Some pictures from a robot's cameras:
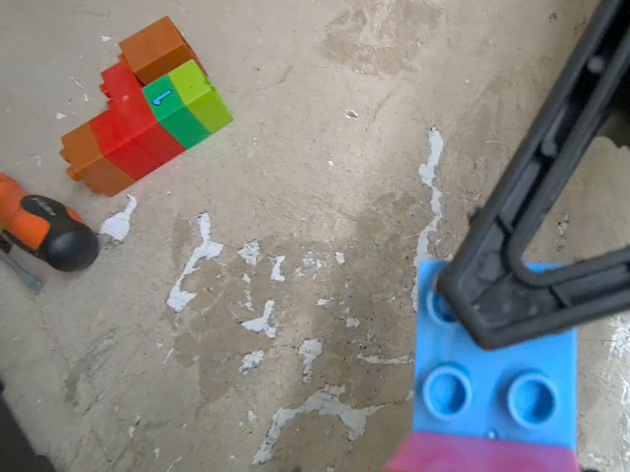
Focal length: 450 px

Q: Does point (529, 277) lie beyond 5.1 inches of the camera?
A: no
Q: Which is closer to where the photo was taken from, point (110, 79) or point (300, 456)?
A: point (300, 456)
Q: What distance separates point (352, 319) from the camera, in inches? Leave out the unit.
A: 10.6
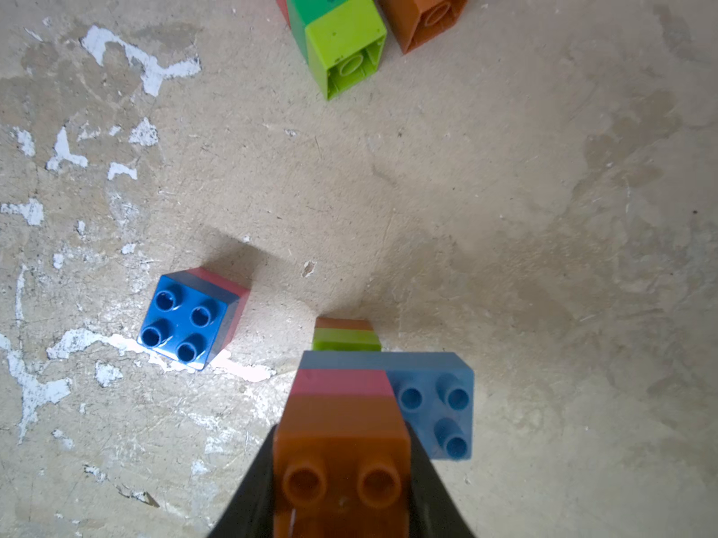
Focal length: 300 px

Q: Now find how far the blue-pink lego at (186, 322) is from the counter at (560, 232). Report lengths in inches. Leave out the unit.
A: 8.0
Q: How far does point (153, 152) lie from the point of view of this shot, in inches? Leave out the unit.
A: 6.1
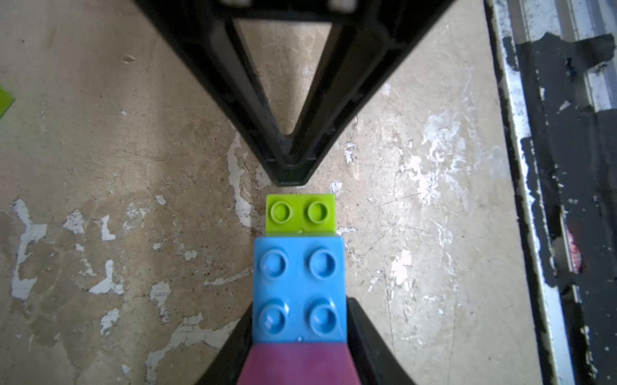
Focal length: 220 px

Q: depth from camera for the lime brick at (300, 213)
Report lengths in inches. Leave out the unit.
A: 3.7
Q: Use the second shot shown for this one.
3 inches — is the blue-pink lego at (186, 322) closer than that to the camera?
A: no
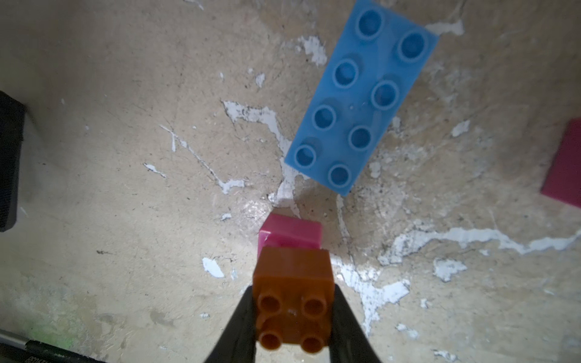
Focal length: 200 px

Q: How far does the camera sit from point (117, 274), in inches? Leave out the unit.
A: 6.4
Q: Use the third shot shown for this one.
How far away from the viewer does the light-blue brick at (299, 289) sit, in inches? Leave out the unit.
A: 2.9
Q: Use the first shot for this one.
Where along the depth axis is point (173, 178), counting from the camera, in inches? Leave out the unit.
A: 13.9
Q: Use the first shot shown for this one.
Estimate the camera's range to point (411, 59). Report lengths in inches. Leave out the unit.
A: 12.8
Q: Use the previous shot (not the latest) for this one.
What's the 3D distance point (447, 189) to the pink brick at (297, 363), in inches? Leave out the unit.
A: 4.9
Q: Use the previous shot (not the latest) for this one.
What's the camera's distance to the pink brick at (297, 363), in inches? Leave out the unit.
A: 2.5
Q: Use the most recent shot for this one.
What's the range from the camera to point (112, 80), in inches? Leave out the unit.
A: 4.7
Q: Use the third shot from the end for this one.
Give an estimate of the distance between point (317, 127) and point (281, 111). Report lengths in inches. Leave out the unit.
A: 0.8
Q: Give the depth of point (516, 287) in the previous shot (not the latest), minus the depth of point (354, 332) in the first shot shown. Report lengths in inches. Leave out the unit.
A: -5.6
